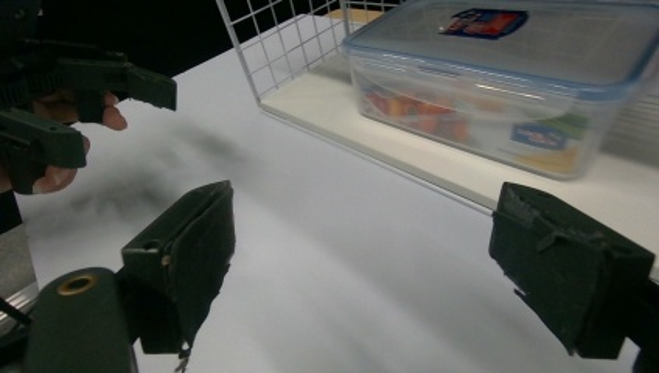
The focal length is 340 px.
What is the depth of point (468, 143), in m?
0.25
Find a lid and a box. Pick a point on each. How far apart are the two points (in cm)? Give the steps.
Lid: at (572, 44), depth ≈ 20.3 cm
Box: at (507, 78), depth ≈ 19.4 cm
Gap across the image ≈ 5.0 cm
Depth gap = 20.3 - 19.4 = 0.9 cm
Straight-line distance = √(gap across the image² + depth gap²) = √(5.0² + 0.9²) = 5.1 cm
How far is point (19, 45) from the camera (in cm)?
23.5
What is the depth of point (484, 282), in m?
0.19
